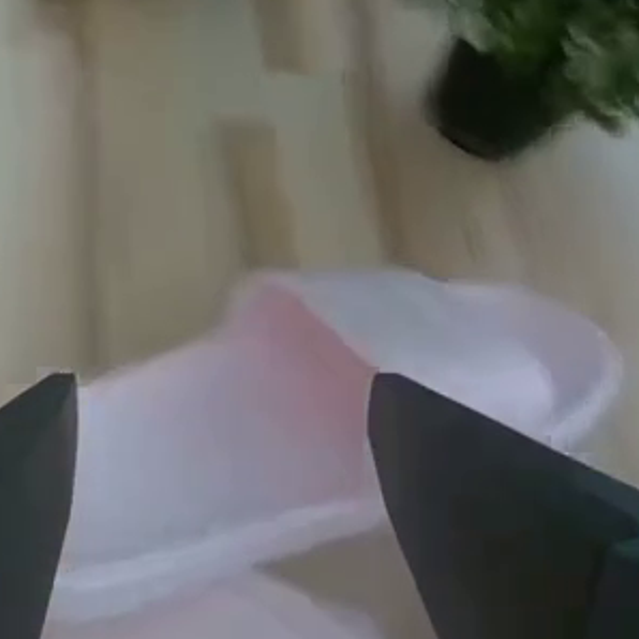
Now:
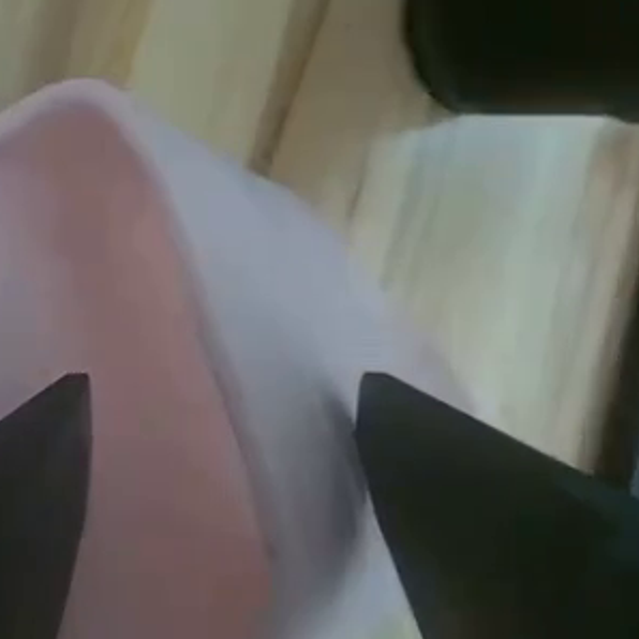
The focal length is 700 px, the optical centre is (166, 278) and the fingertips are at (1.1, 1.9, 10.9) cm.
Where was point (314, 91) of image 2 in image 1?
[404, 199]
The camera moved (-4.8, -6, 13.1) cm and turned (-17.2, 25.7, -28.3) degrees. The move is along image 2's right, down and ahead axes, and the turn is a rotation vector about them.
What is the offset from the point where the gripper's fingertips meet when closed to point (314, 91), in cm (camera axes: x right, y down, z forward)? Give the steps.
Same point in image 1: (404, 199)
Lens distortion: small
Without the rotation = (404, 199) rotated by (17.2, -25.7, 28.3) degrees = (157, 39)
Parallax in x = 157 − 314 = -157 px
Pixels from centre = 157 − 166 = -9 px
Depth = (focal length × move right − pixels from centre × move ahead) / parallax = (700 × (-4.8) − (-9) × 13.1) / (-157) = (-3360 − (-117.9)) / (-157) = -3242.1 / (-157) = 20.7 cm
Right of the camera = (x − centre x) × depth / focal length = (314 − 166) × 20.7 / 700 = 4.4 cm
Down from the camera = (y − centre y) × depth / focal length = (91 − 278) × 20.7 / 700 = -5.5 cm
From the fingertips = (right, down, depth) − fingertips = (4.4, -5.5, 20.7) − (1.1, 1.9, 10.9) = (3.3, -7.4, 9.8) cm
Would the fingertips close on that exact spot? no
